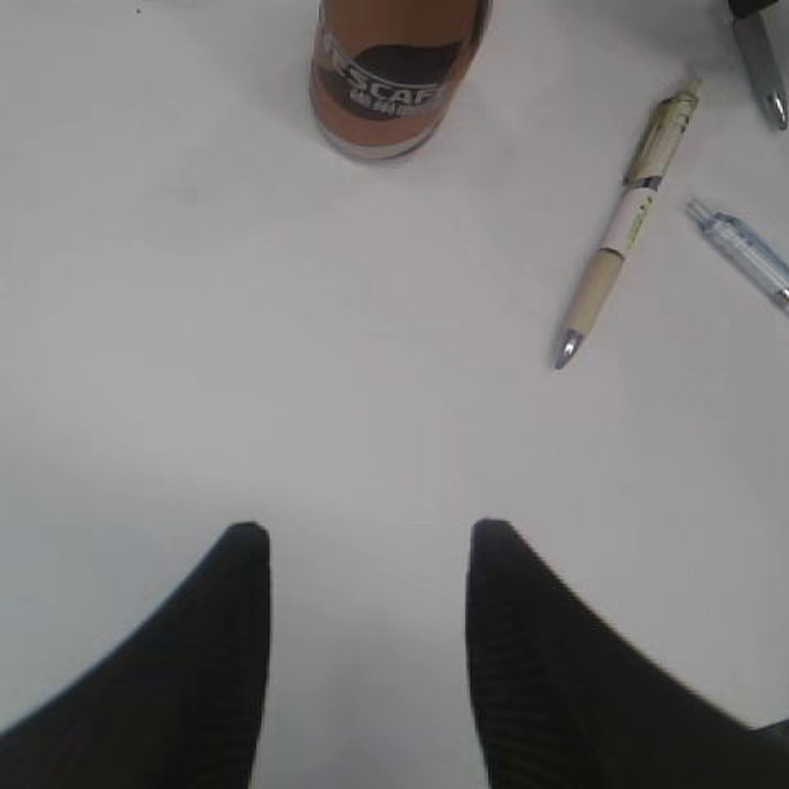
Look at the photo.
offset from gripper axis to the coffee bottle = 0.009 metres to the right and 0.072 metres up
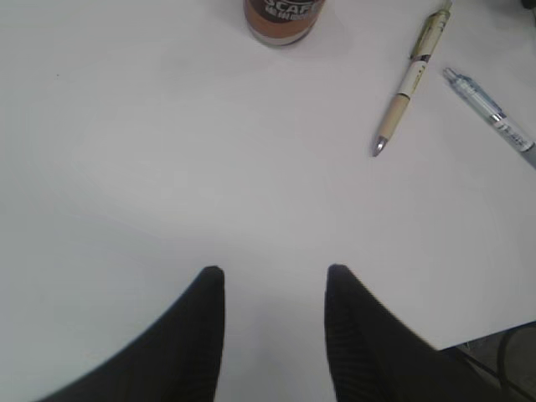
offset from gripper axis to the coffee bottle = 0.003 metres to the right and 0.076 metres up
